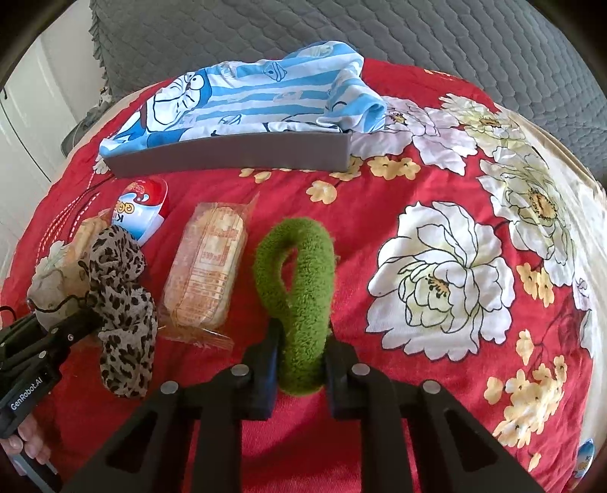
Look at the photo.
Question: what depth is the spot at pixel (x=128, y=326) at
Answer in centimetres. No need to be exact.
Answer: Roughly 9 cm.

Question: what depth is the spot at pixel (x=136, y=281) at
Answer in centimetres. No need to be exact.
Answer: Roughly 14 cm.

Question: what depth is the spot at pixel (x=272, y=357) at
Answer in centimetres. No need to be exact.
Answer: Roughly 8 cm.

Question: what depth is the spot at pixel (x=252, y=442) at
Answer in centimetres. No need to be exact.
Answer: Roughly 9 cm.

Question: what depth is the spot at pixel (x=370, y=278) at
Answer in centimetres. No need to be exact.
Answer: Roughly 13 cm.

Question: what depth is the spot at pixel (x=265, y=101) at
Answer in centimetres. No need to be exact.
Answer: Roughly 25 cm.

